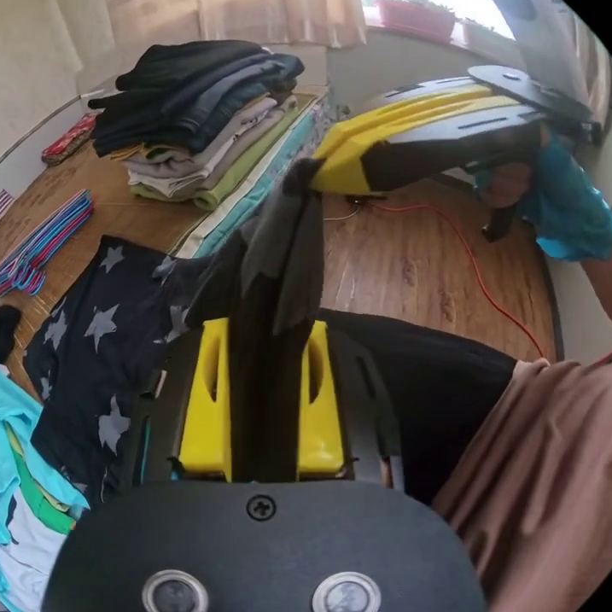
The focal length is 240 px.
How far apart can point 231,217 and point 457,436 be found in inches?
20.03

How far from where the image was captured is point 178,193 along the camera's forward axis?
44.1cm

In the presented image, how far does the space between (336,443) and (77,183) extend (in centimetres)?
127.9

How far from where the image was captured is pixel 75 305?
0.303m

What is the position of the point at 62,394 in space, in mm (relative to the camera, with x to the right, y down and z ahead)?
(-353, 128, 219)

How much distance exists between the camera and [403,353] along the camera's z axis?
0.208 metres

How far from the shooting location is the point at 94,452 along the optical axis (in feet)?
0.620

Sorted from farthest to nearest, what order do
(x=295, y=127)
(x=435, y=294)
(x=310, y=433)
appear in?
(x=435, y=294) → (x=295, y=127) → (x=310, y=433)

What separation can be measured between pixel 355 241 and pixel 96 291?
1.027 meters

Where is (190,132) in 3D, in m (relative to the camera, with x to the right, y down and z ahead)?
(-0.174, -0.284, 0.303)

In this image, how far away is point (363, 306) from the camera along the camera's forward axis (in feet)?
3.080

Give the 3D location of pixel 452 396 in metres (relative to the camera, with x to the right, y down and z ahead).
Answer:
(0.126, 0.073, 0.177)

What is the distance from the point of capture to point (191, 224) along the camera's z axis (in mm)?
434

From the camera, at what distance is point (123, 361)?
0.246 m

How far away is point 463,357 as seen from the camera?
0.659ft

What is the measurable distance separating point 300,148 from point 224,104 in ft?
1.538

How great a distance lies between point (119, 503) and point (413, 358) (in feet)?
0.723

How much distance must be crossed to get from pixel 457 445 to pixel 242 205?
1.785 feet

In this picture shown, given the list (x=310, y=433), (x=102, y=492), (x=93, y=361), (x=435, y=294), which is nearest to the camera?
(x=310, y=433)

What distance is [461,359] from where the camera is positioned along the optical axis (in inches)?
7.80

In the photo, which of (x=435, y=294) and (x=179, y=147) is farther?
(x=435, y=294)

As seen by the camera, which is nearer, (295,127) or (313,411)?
(313,411)
